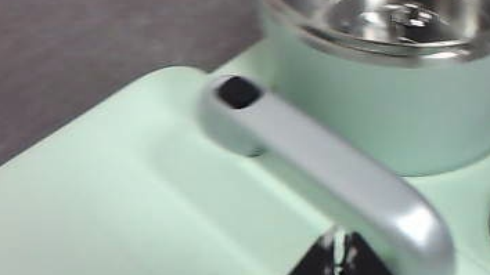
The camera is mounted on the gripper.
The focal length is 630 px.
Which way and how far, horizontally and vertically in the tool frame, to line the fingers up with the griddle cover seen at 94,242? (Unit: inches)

left by 4.3 inches, then down by 3.4 inches

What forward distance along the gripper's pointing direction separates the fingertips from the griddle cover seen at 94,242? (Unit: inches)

5.4 inches

